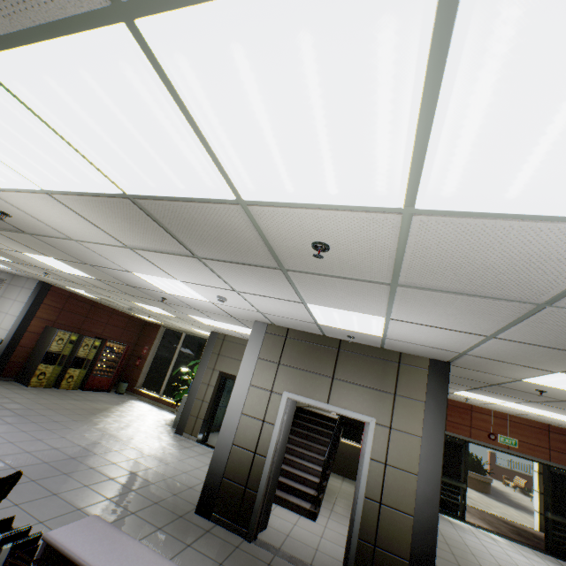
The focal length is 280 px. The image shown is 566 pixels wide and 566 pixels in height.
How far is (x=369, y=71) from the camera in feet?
3.00

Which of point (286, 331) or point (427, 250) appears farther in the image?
point (286, 331)

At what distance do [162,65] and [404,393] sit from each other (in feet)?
16.0

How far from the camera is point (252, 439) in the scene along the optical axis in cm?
482

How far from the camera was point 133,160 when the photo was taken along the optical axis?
1724mm

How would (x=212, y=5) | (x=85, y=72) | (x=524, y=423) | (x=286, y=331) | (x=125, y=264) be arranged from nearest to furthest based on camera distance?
(x=212, y=5) → (x=85, y=72) → (x=125, y=264) → (x=286, y=331) → (x=524, y=423)

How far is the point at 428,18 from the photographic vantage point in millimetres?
757

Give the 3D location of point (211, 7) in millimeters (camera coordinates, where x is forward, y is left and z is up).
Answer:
(869, 219, 846)

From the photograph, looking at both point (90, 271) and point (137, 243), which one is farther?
point (90, 271)

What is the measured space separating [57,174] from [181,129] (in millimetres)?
1468

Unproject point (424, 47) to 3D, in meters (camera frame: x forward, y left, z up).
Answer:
(0.82, -0.41, 0.68)

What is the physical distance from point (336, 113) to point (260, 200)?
764mm

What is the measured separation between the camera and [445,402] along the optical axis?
14.0 feet

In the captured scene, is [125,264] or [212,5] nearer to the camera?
[212,5]

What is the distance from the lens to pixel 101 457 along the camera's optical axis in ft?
18.4

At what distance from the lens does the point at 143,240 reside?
3016 mm

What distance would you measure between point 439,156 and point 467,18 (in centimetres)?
46

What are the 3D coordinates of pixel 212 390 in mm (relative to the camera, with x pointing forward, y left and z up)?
(8992, 2234, -3414)

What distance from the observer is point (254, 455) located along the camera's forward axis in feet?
15.5

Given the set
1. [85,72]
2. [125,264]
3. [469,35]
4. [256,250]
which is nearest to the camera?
[469,35]

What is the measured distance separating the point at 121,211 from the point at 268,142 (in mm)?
1789

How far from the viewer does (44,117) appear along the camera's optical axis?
5.15 feet

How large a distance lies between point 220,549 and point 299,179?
4.92 metres
